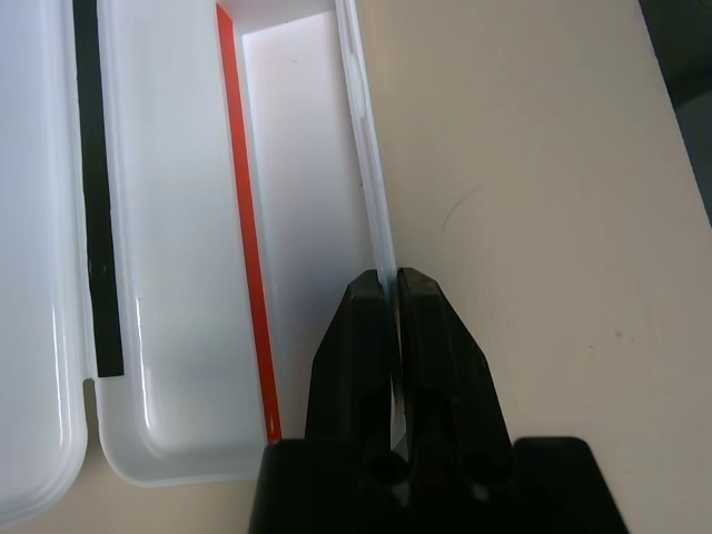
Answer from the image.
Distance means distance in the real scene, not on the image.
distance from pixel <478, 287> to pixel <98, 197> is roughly 11.8 centimetres
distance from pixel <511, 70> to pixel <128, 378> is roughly 14.4 centimetres
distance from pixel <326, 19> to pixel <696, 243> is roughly 12.7 centimetres
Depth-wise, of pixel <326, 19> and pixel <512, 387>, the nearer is pixel <512, 387>.
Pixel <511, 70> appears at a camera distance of 13.0 centimetres.
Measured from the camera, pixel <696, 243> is 11.8 centimetres away.
